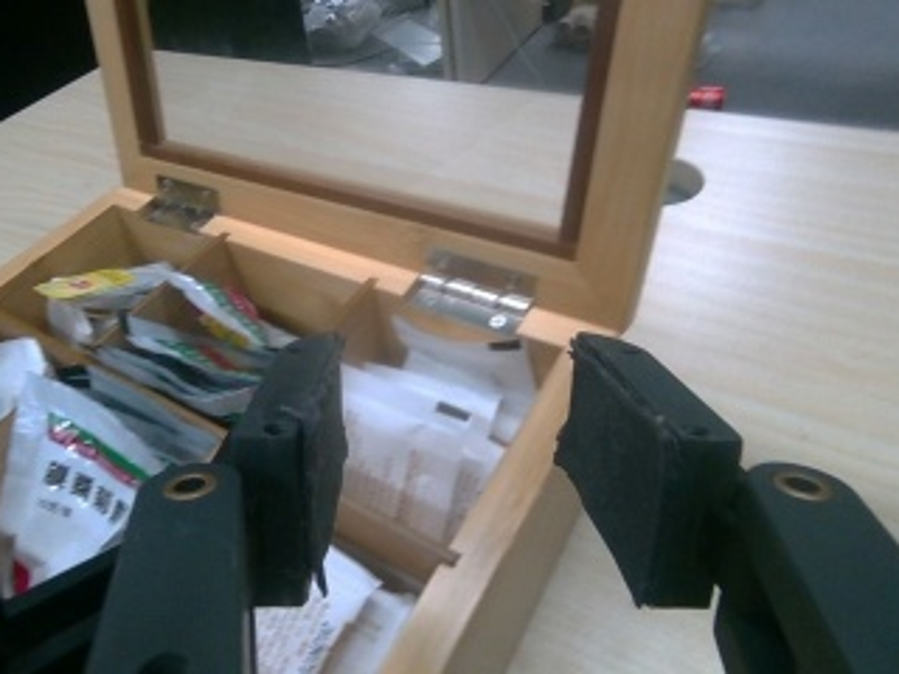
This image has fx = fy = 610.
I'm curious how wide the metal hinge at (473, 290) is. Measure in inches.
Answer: around 0.7 inches
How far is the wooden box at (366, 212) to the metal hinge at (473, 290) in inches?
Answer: around 1.8 inches
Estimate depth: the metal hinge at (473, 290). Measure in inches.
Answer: around 7.6 inches
